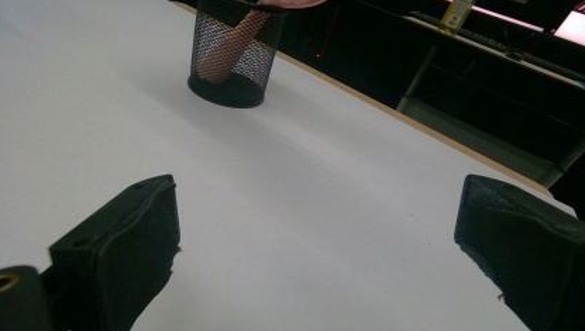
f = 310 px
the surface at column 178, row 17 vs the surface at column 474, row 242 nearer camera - the surface at column 474, row 242
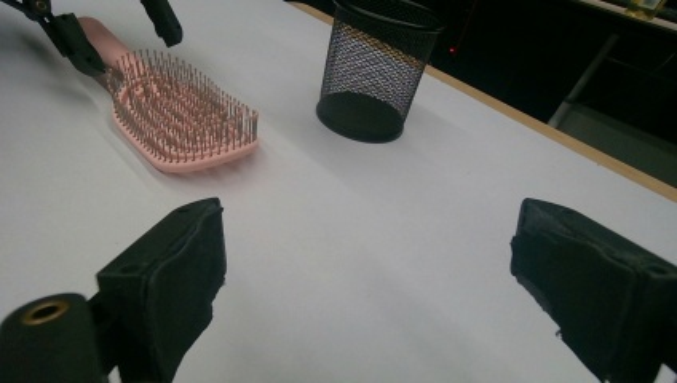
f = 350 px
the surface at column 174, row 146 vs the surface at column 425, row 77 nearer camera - the surface at column 174, row 146
